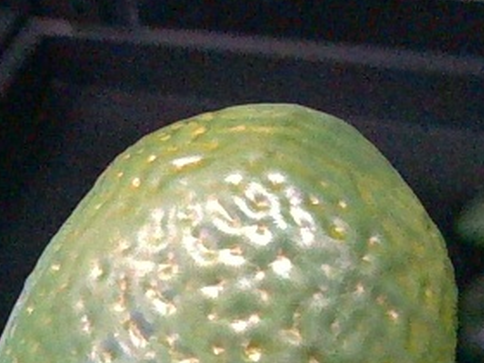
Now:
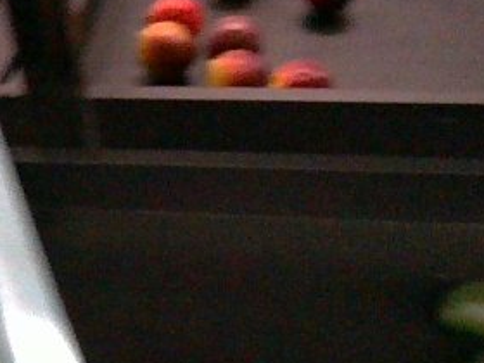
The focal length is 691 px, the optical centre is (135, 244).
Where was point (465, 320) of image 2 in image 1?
[482, 233]
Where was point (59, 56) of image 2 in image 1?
out of view
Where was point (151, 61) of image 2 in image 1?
out of view
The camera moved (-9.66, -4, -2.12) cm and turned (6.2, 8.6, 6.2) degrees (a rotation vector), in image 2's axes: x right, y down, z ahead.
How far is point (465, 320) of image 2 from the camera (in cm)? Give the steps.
In image 1: (482, 233)
Lens distortion: small
Without the rotation = (482, 233) rotated by (-6.2, -8.6, -6.2) degrees = (362, 276)
Parallax in x = 362 - 465 = -103 px
Pixels from centre = 362 - 135 = 227 px
Depth = (focal length * move right - pixels from centre * move ahead) / parallax = (691 * (-9.66) - 227 * (-2.12)) / (-103) = (-6675.06 - (-481.24)) / (-103) = -6193.82 / (-103) = 60.1 cm
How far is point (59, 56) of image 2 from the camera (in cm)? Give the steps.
In image 1: out of view, so can't triangulate
Depth by eye ≈ 71.7 cm
